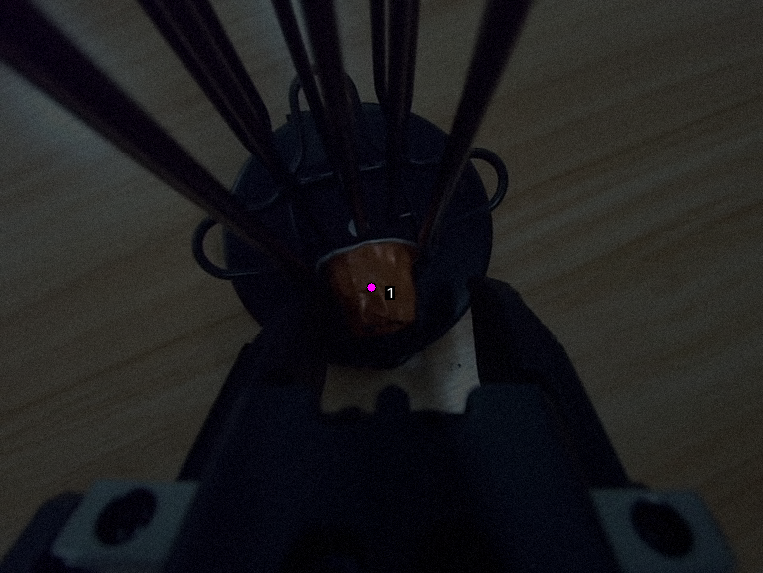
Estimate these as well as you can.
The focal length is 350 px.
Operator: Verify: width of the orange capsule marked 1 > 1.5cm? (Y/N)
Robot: Y
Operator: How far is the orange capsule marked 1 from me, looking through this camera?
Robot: 11.1cm
